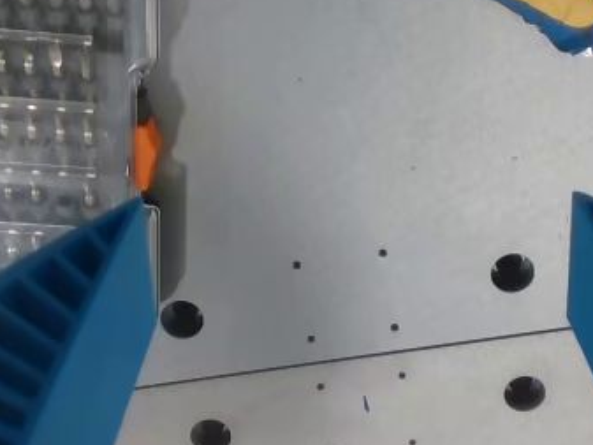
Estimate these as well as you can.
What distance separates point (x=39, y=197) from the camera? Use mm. 412 millimeters
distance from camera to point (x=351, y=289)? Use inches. 17.5 inches
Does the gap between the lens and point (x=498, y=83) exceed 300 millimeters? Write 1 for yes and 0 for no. 1
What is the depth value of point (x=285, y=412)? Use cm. 47.2 centimeters
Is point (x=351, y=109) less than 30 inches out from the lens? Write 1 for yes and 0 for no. 1
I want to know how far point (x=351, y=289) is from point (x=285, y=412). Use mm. 68 millimeters
